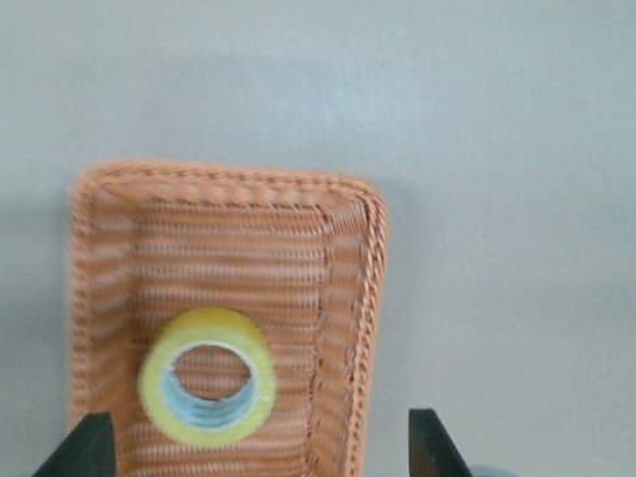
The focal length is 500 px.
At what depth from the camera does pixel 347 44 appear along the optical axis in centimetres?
42.4

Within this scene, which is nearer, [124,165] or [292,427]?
[124,165]

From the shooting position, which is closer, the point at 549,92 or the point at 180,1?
the point at 180,1

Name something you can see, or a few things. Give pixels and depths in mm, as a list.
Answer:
- tape (207,324): 409 mm
- basket (227,236): 436 mm

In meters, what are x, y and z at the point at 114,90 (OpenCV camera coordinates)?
(-0.168, -0.122, 0.403)

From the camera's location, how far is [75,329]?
380 mm

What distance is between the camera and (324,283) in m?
0.451

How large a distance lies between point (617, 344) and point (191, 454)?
0.433 meters

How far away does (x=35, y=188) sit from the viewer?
0.407m

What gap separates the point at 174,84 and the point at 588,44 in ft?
1.200

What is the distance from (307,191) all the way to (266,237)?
64 millimetres

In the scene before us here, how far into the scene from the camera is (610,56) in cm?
45.8

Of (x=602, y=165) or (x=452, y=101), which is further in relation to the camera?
(x=602, y=165)

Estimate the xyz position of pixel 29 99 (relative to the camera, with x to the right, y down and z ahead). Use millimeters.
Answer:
(-235, -114, 394)

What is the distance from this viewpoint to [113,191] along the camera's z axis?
38.5 cm

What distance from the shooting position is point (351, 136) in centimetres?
43.9

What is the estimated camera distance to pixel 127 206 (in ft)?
1.338

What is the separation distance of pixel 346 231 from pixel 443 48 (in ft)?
0.589
